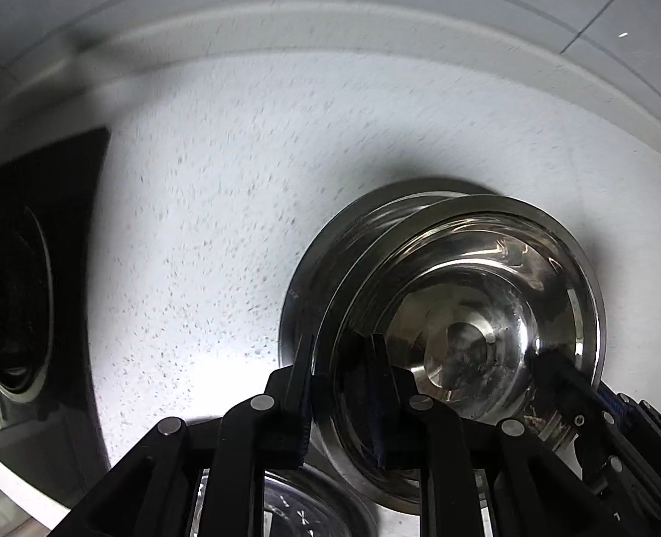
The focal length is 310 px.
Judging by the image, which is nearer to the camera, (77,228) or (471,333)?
(471,333)

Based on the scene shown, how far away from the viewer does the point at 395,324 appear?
0.148 m

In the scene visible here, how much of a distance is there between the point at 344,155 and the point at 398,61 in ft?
0.396

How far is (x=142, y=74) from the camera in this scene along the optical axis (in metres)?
0.228

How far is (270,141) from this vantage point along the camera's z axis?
226mm

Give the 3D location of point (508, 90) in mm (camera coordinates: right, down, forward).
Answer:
(185, -187, 242)

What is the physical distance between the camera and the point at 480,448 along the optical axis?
0.207 ft

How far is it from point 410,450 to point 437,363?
89 millimetres

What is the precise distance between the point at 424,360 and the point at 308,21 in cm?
26.0

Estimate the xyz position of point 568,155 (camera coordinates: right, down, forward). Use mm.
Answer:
(258, -124, 243)

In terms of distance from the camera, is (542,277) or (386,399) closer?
(386,399)

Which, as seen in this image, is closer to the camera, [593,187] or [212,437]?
[212,437]

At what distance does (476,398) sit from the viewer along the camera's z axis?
143 mm

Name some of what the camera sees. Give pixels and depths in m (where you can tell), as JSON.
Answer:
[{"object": "patterned plate", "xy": [297, 534]}, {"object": "speckled desk", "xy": [217, 210], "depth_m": 0.218}]

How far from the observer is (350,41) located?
0.219 m

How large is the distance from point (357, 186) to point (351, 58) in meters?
0.132

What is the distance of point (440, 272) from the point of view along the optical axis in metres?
0.141

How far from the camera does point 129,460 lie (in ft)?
0.169
